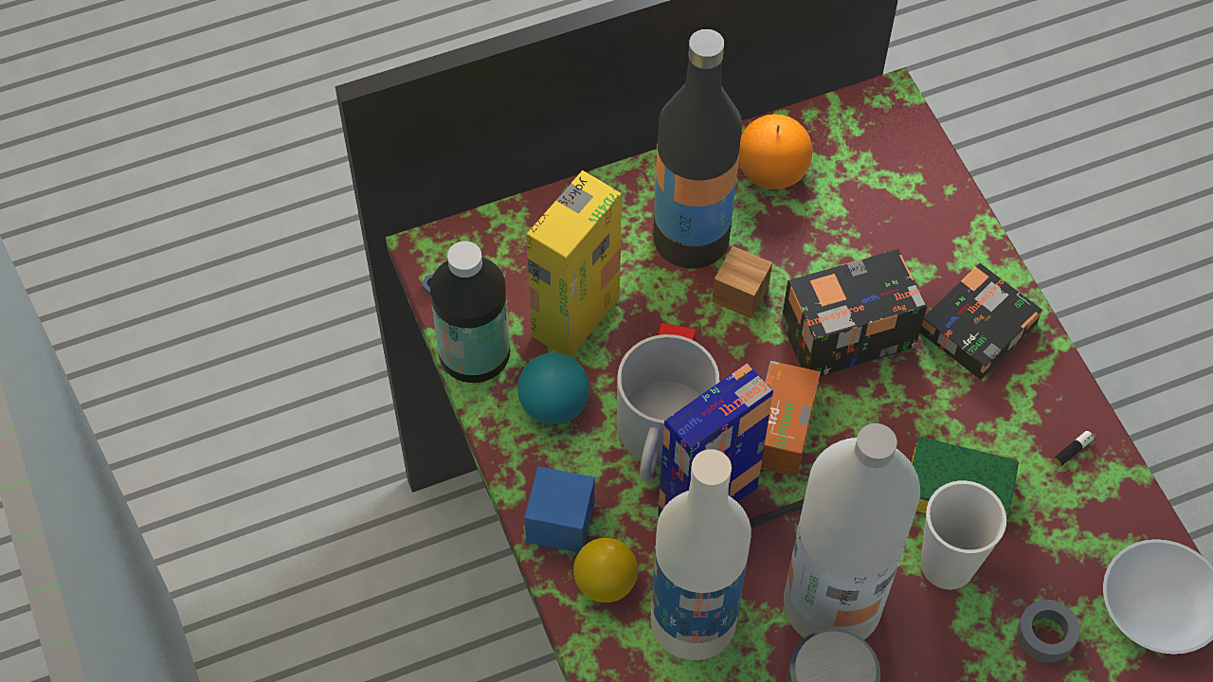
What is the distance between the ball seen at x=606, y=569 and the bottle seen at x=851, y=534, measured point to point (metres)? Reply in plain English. I get 0.26 m.
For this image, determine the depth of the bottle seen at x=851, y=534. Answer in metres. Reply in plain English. It's about 1.51 m away.
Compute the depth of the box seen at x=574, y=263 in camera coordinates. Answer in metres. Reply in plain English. I'd say 1.73 m.
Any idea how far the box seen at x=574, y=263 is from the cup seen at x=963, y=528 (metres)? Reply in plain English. approx 0.42 m
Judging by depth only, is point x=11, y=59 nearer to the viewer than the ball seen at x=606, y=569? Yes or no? No
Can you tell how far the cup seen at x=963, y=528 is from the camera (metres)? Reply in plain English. 1.74 m, roughly.
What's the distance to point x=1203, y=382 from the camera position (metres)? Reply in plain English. About 2.62 m.
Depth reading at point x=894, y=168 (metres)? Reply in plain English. Looks like 1.98 m.
